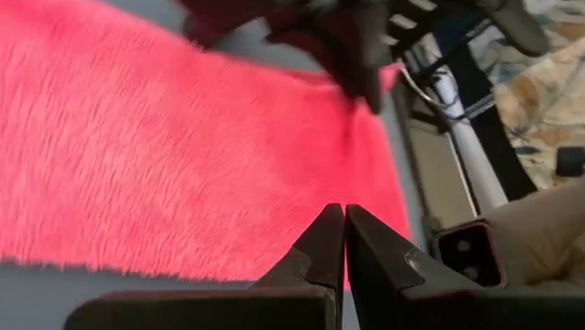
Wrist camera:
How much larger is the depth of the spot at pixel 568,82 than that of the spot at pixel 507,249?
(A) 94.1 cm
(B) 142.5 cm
B
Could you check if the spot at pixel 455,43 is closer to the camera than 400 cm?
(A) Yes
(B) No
A
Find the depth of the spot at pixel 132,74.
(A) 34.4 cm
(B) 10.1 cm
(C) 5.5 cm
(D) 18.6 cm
D
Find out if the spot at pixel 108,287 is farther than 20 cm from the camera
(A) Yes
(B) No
B
